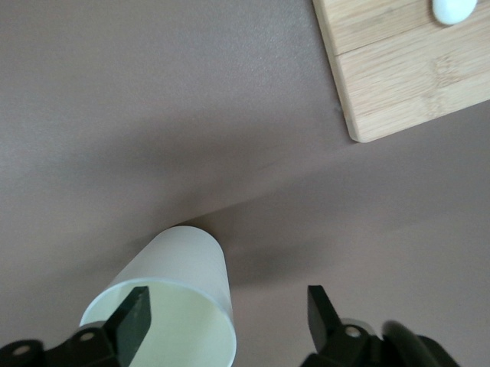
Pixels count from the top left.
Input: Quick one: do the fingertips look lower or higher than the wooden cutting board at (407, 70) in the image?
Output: Lower.
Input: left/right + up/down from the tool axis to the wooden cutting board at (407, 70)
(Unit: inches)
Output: 4 inches right, 5 inches up.
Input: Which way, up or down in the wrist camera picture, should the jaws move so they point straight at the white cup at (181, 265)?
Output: Up.
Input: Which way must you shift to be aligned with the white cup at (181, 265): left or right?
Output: Left.
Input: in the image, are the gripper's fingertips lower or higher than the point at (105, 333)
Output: Higher.
